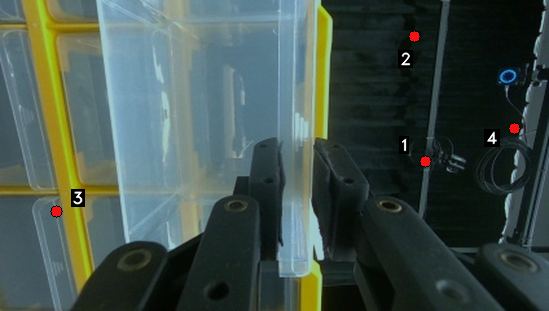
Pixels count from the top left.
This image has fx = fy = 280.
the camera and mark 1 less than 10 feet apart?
Yes.

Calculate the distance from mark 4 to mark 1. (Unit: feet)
2.2

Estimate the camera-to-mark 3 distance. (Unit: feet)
0.7

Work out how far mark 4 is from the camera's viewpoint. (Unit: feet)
6.6

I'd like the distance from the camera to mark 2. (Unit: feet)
6.4

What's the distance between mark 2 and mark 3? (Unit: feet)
7.5

